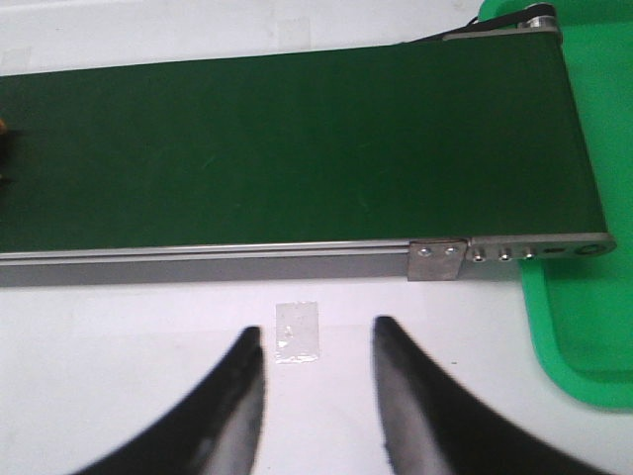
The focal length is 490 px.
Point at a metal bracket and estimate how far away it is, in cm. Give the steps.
Location: (436, 259)
Edges: (408, 260), (463, 260)
Size in pixels = 463 − 408 = 55 px
Real size ≈ 3.4 cm
Depth = focal length × real size ÷ size in pixels = 490 × 3.4 ÷ 55 = 30.3 cm
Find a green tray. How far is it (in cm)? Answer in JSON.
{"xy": [579, 301], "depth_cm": 32.9}
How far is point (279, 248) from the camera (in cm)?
30.5
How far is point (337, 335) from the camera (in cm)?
34.4
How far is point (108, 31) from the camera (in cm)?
49.3
